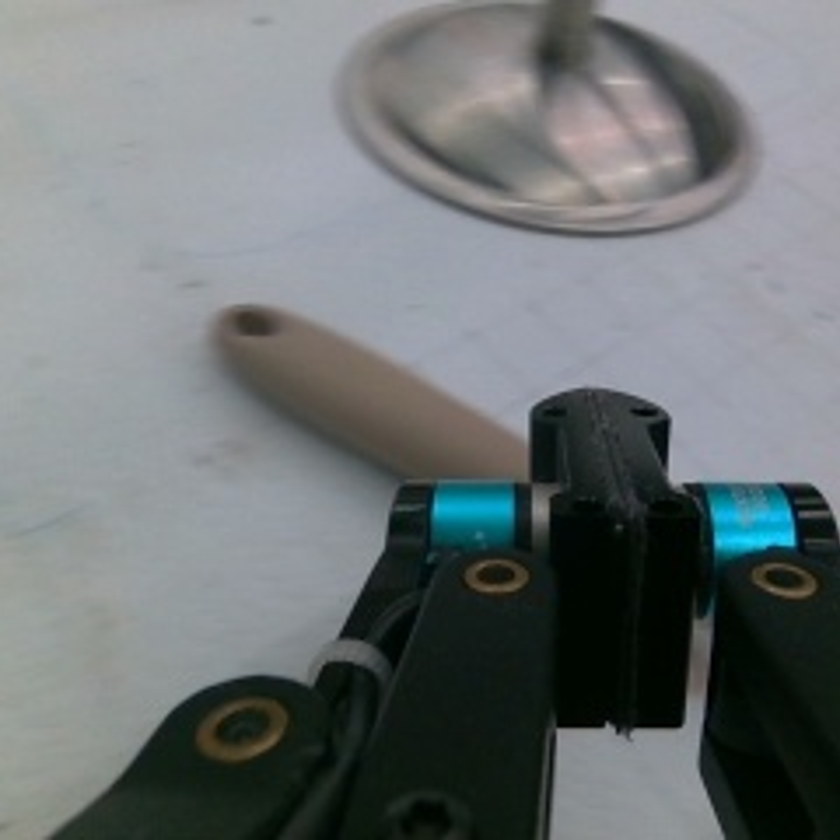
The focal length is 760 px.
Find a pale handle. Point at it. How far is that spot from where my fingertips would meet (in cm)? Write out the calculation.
Where the fingertips would meet: pixel (583, 470), depth ~ 11.4 cm
Pale handle: pixel (323, 376), depth ~ 17.1 cm
Forward = object depth - fingertip depth = 17.1 - 11.4 = 5.7 cm
Right of the fingertips ~ -5.3 cm
Down from the fingertips ~ -1.7 cm
Straight-line distance = sqrt(forward**2 + right**2 + down**2) = sqrt(5.7**2 + (-5.3)**2 + (-1.7)**2) = 8.0 cm
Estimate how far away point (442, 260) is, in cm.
21.3
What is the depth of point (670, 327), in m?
0.210
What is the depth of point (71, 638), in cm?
13.8
